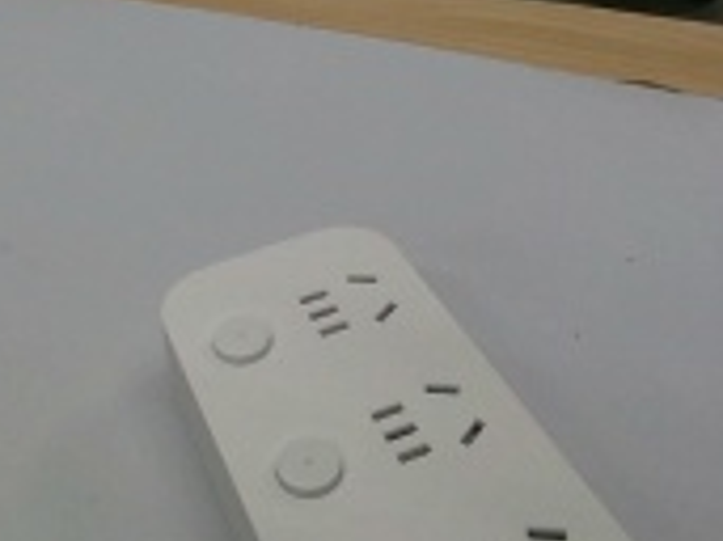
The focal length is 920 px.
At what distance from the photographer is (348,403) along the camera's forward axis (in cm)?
21.1

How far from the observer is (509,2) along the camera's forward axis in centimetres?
46.2

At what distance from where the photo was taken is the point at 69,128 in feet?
1.178

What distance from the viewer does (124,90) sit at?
14.92 inches

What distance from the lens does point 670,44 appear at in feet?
1.391

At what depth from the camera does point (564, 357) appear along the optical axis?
263 mm

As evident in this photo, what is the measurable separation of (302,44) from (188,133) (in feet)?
0.250

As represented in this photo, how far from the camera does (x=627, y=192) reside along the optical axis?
1.037 ft

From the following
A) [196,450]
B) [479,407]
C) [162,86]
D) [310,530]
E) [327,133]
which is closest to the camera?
[310,530]

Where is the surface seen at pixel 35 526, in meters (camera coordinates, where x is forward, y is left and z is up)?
(0.224, 0.082, -0.064)

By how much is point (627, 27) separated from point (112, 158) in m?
0.247

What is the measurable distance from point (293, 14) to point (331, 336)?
281 millimetres

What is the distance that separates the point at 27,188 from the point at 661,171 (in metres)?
0.226

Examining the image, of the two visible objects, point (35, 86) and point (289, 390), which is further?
point (35, 86)

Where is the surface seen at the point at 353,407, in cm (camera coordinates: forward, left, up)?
(21.1, 0.3, -3.1)

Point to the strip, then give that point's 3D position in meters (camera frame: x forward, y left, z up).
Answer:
(433, 509), at (0.191, -0.014, -0.049)

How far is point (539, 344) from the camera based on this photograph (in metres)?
0.267

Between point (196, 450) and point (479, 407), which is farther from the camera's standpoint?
point (196, 450)
